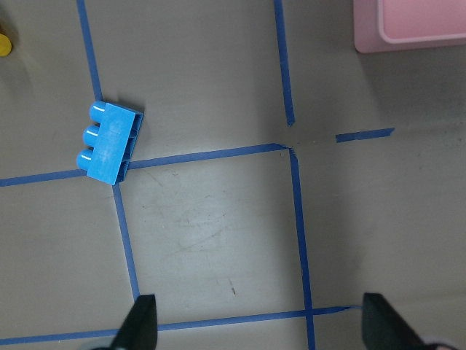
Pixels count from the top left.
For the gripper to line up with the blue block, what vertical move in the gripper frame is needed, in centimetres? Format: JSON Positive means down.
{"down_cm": -7.4}
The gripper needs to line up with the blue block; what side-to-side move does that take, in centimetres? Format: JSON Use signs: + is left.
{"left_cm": 16.4}
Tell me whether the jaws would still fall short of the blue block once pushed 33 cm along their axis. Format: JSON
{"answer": false}
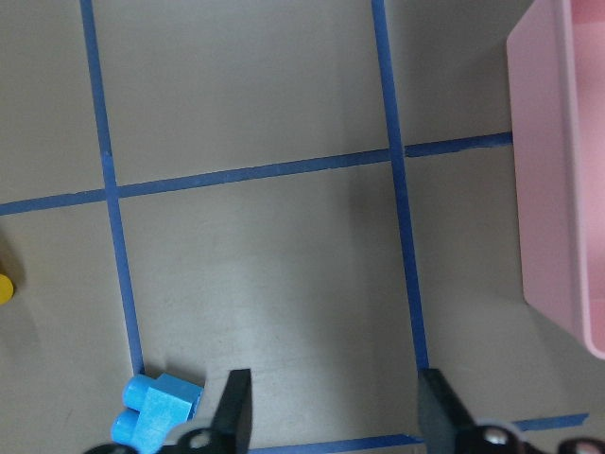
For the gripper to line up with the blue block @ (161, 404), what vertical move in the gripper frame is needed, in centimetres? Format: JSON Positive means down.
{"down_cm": 10.0}
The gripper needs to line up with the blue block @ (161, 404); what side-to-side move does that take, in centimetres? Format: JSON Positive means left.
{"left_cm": 12.6}
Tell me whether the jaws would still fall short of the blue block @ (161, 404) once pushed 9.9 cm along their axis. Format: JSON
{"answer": true}
